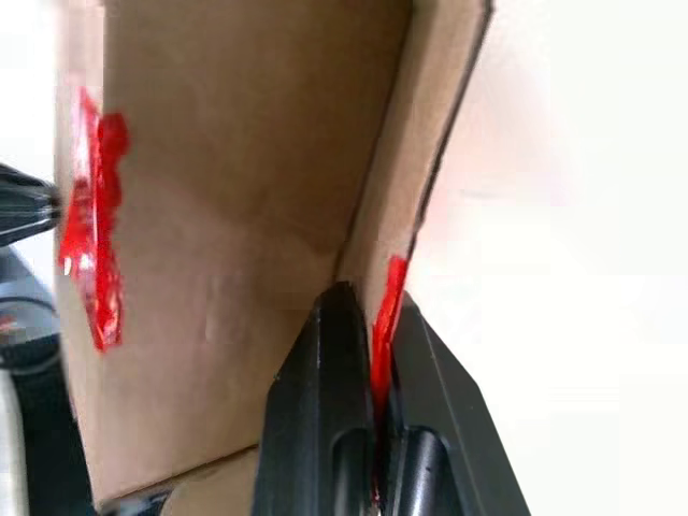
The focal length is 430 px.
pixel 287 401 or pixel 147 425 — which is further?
pixel 147 425

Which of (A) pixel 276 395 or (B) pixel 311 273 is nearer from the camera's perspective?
(A) pixel 276 395

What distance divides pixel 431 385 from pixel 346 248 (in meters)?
0.048

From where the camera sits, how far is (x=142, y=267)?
7.7cm

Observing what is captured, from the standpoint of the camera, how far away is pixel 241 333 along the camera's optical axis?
0.322 feet

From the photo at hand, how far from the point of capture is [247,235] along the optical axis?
0.298ft

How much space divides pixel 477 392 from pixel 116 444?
82mm

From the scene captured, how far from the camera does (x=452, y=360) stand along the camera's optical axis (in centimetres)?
6.7

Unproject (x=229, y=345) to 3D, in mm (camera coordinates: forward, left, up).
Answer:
(97, 25, -20)

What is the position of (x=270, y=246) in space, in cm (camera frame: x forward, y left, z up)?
(9.6, 1.5, 0.3)

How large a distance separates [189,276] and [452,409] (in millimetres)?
55

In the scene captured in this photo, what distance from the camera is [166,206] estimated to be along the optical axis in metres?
0.075

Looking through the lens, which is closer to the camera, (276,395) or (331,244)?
(276,395)

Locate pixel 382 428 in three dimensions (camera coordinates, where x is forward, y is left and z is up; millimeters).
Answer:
(63, -7, -26)

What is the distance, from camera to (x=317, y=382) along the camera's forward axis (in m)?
0.061

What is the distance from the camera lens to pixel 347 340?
6.7 cm

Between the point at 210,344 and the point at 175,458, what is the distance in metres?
0.033

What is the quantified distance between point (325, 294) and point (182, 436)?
0.054m

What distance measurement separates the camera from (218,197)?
82mm

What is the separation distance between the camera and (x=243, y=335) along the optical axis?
0.099 m
